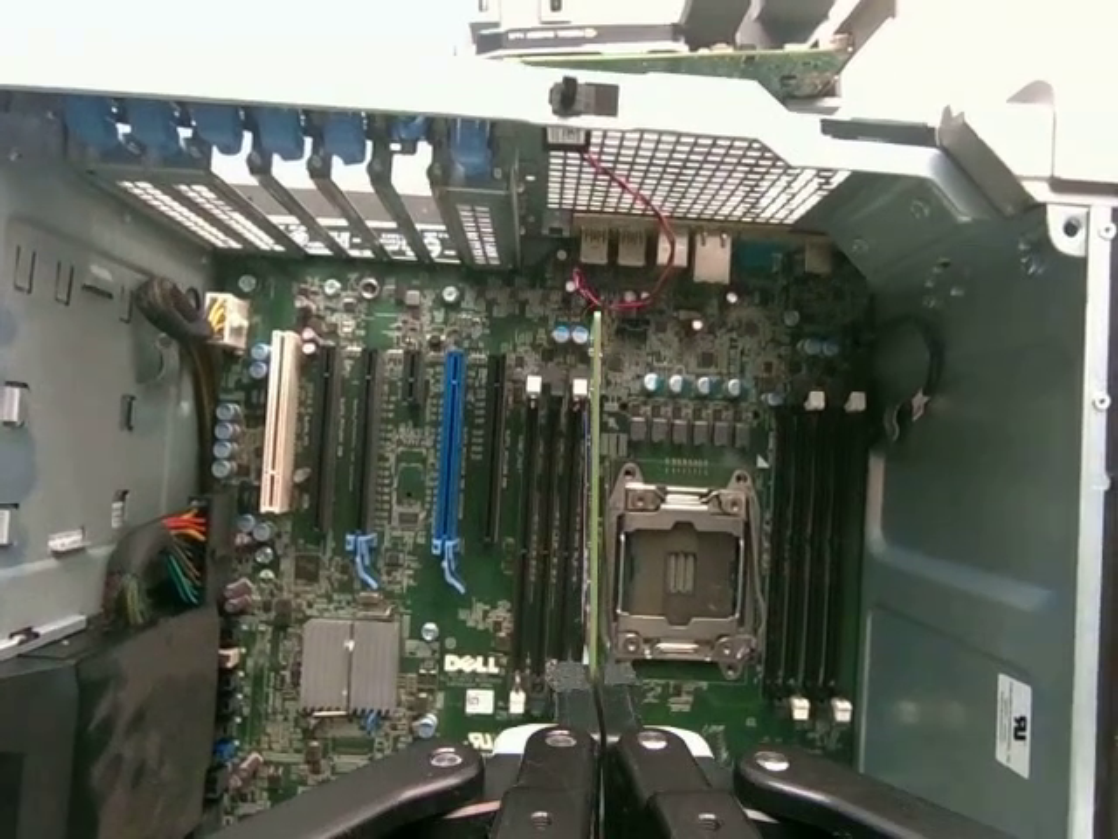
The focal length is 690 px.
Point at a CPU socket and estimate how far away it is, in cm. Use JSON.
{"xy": [676, 540], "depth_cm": 33.7}
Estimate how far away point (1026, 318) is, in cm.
23.1
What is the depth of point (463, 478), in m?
0.338
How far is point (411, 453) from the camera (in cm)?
33.8
